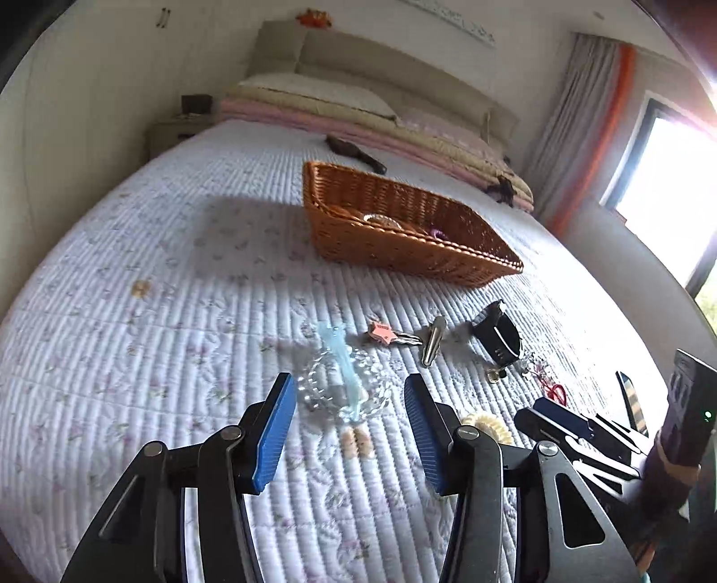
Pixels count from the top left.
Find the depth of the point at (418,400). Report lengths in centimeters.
about 9.2 centimeters
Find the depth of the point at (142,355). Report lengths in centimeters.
about 14.6 centimeters
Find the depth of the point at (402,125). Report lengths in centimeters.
about 102.9 centimeters
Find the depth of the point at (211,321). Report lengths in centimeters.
about 18.7 centimeters
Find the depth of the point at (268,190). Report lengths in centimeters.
about 37.9 centimeters
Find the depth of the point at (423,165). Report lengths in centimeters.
about 111.0 centimeters
